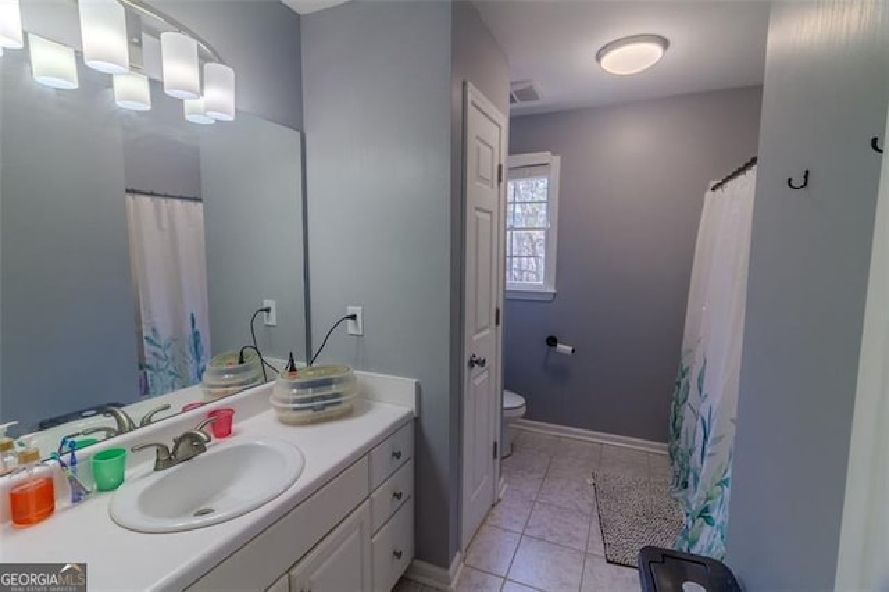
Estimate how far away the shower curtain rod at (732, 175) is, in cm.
177.7
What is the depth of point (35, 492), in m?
0.92
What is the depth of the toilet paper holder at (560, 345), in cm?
292.8
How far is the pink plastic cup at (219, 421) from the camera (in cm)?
136.0
